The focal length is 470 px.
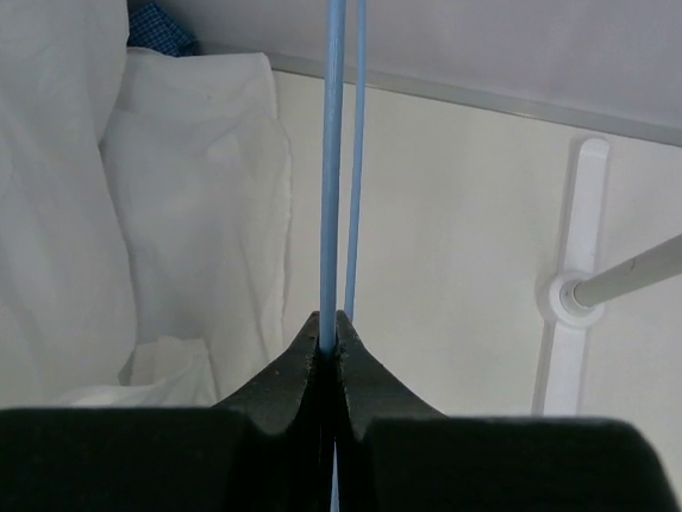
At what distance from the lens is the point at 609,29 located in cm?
44.5

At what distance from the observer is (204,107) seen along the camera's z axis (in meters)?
0.53

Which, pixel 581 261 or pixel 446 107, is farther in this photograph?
pixel 446 107

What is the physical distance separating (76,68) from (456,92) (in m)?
0.41

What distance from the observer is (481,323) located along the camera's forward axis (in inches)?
18.81

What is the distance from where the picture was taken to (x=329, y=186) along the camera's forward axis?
0.381ft

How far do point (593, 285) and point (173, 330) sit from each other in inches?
15.44

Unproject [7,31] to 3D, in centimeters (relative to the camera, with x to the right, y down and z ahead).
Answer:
(-19.3, -13.0, 26.6)

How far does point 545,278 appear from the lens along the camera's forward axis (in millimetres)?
490

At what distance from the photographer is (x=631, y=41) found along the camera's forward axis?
452mm

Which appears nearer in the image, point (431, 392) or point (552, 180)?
point (431, 392)

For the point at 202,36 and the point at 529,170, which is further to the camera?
the point at 202,36

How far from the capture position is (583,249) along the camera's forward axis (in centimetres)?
48.0

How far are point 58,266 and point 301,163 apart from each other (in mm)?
302

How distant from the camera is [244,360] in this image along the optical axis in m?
0.46

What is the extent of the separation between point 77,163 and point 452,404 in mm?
390

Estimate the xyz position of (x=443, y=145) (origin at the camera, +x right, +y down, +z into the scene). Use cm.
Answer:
(11.8, -12.7, 53.8)

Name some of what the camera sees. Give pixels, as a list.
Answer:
- hanger (336, 145)
